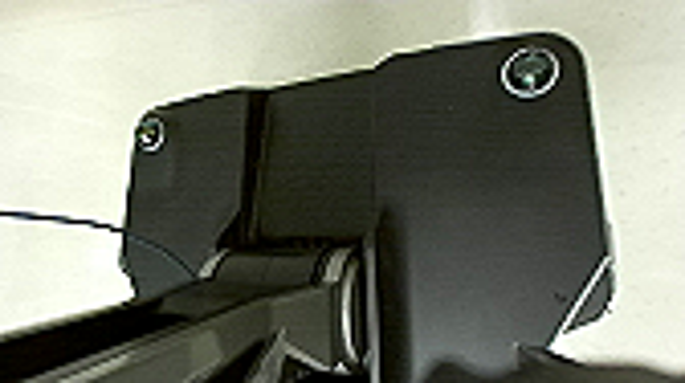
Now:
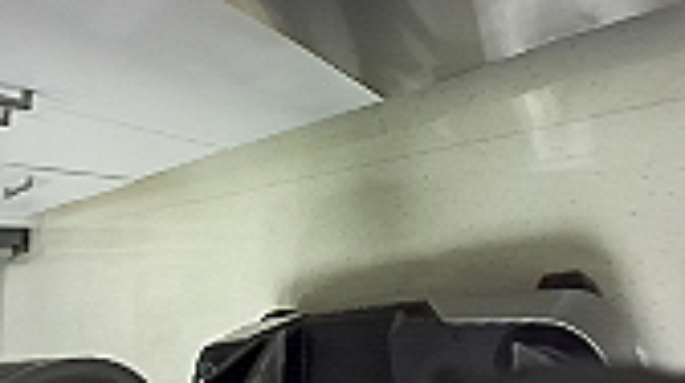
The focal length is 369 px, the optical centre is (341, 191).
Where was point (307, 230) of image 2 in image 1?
[266, 45]
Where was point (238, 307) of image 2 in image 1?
hidden
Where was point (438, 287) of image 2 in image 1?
hidden
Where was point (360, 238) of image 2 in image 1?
[325, 55]
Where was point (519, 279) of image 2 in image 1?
hidden
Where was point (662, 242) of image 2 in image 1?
[607, 65]
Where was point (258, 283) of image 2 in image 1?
hidden
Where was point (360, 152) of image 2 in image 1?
out of view
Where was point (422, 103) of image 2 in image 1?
out of view
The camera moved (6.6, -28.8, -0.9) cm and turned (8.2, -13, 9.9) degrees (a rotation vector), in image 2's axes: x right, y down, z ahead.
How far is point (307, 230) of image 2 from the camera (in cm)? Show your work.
Match in image 1: (266, 45)
Lens distortion: small
Corrected for the turn = (266, 45) rotated by (-8.2, 13, -9.9) degrees = (334, 113)
Disparity in y = 113 - 230 = -117 px
Pixels from centre = 113 - 191 = -78 px
Depth = (focal length * move down - pixels from centre * move ahead) / disparity = (369 * (-28.8) - (-78) * (-0.9)) / (-117) = (-10627.2 - 70.2) / (-117) = -10697.4 / (-117) = 91.4 cm
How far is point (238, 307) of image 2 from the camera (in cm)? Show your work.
Match in image 1: hidden, so can't triangulate
Depth ≈ 102.8 cm
